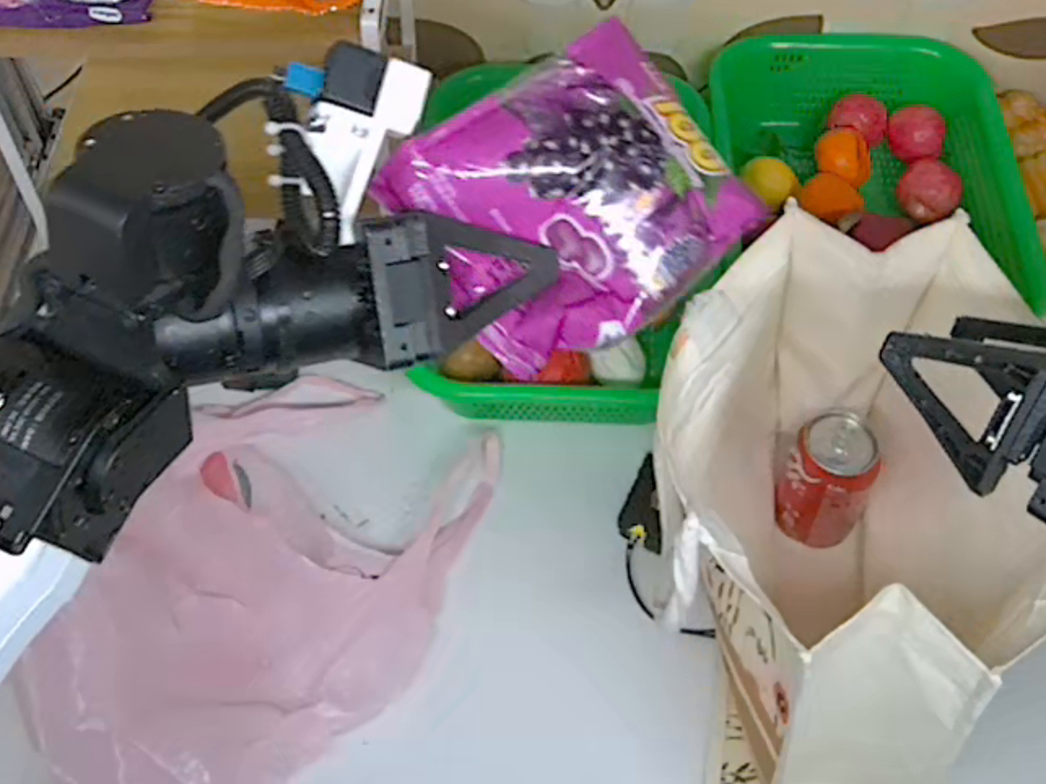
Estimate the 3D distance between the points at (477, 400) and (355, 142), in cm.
46.3
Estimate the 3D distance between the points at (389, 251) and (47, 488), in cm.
16.1
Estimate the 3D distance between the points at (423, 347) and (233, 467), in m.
0.479
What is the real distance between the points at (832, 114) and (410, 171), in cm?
71.9
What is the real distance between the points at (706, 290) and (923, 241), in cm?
14.2
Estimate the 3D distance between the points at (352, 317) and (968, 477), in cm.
27.4
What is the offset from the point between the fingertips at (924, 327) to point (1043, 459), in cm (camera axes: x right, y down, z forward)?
4.1, 5.7, -4.1
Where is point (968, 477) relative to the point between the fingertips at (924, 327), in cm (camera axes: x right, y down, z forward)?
-0.7, 5.8, -7.7
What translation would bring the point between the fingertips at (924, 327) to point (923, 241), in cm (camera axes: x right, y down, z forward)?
5.9, -4.3, 18.0
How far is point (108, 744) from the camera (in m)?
0.760
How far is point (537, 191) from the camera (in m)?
0.562
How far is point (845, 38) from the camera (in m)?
1.173
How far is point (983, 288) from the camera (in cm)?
76.1
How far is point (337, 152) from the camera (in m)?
0.543
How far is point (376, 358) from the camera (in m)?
0.518
